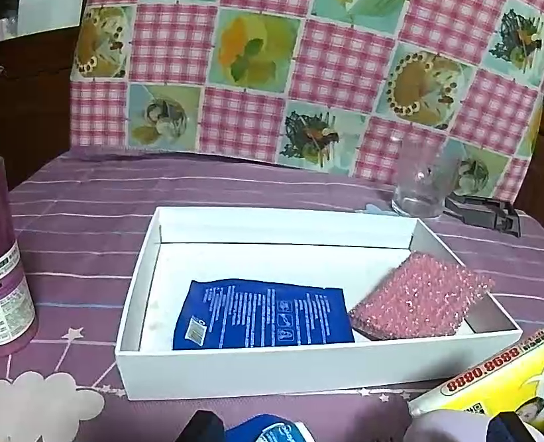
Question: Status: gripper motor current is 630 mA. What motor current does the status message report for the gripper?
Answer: The reported gripper motor current is 630 mA.

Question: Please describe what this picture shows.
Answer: The picture shows an open white box holding a blue packet and a pink sponge-like item on a purple striped cloth, with other household items around it and a checked, fruit-patterned covering behind.

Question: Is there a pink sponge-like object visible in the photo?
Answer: Yes, there is.

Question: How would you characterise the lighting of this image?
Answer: The scene is brightly and fairly evenly lit.

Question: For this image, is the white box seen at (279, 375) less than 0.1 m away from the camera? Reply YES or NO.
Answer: NO.

